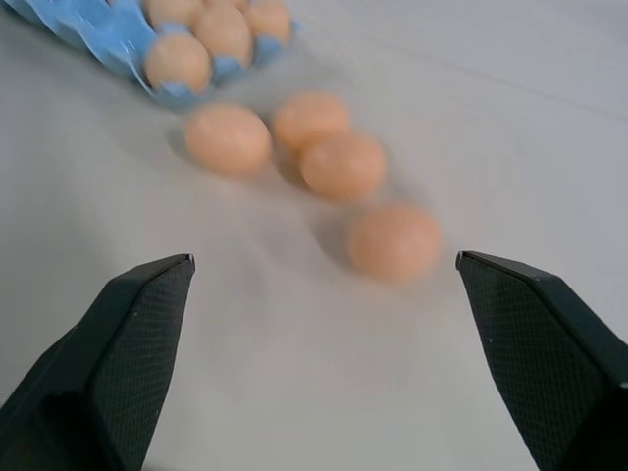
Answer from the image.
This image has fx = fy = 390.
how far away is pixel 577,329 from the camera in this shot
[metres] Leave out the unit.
0.063
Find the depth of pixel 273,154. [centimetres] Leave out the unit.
26.3
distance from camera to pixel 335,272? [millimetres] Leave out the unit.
211
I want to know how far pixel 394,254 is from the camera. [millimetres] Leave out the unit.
209
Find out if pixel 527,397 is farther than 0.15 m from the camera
No.
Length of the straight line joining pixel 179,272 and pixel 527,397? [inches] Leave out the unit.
3.1
